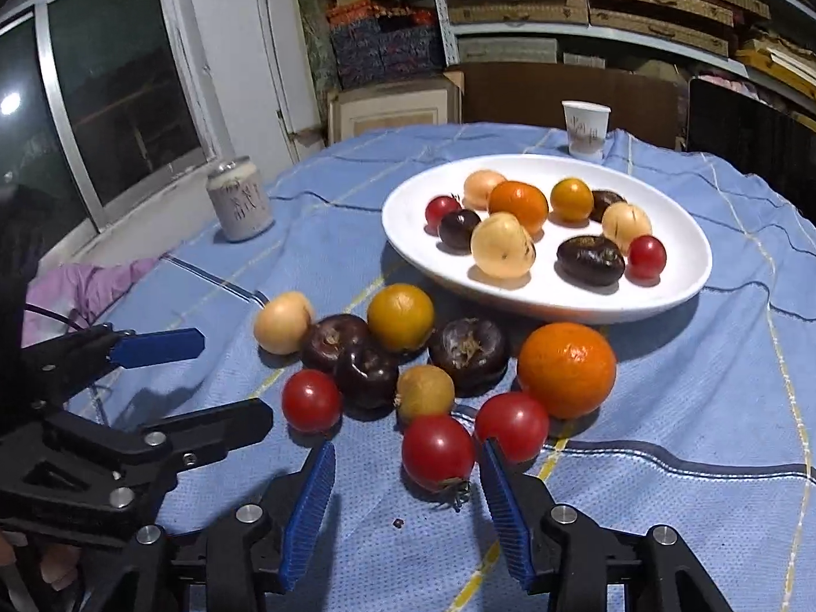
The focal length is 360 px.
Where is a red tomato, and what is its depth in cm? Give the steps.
Pixel: (439, 452)
Opposite edges: (434, 416), (442, 492)
Apparent size = √((442 − 434)² + (492 − 416)²) = 76 px
Actual size ≈ 3.0 cm
Distance = focal length × actual size / apparent size = 360 × 3.0 / 76 = 14.2 cm
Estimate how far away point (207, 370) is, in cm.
21.7
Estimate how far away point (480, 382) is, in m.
0.169
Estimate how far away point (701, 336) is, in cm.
16.6
